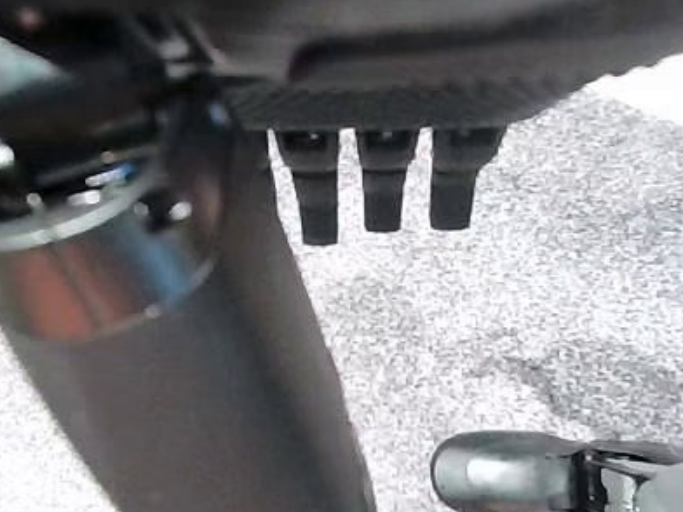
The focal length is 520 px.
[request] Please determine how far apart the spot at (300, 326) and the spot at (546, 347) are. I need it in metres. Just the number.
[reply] 0.473
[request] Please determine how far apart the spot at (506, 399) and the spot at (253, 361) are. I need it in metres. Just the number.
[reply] 0.467
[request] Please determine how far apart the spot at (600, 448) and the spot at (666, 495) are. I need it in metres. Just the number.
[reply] 0.162
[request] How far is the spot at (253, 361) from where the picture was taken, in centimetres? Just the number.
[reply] 6.0
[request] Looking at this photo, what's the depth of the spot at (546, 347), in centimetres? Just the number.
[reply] 49.2
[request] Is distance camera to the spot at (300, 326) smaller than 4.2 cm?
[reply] no
